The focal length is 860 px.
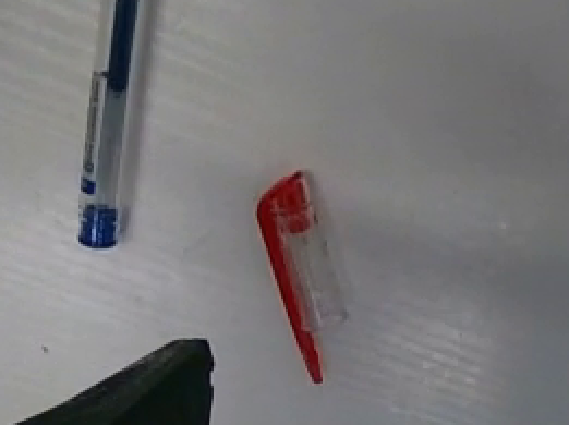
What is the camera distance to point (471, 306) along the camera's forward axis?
0.199 m

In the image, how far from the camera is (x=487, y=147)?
18.8 cm

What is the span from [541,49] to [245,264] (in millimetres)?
81

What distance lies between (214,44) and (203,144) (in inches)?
0.84

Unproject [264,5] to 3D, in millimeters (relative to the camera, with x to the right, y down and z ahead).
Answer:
(-3, -42, 182)

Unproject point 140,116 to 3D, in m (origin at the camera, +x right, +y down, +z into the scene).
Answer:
(-0.030, -0.020, 0.190)

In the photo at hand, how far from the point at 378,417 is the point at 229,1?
0.103 meters

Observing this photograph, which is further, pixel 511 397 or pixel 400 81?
pixel 511 397

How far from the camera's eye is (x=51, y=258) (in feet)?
0.657

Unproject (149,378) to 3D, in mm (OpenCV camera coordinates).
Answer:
(-19, 24, 127)

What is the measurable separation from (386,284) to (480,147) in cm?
3.8

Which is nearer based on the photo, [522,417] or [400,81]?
[400,81]

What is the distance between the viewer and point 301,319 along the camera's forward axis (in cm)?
20.0

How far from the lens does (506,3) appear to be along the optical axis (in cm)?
17.9

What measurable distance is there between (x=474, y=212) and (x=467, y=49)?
3.7 centimetres

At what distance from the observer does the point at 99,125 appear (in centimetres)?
18.7

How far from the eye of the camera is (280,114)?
0.188 meters

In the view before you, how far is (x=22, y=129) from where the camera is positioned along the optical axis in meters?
0.192

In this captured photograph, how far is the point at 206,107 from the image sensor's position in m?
0.189

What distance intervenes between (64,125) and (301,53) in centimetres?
5.3
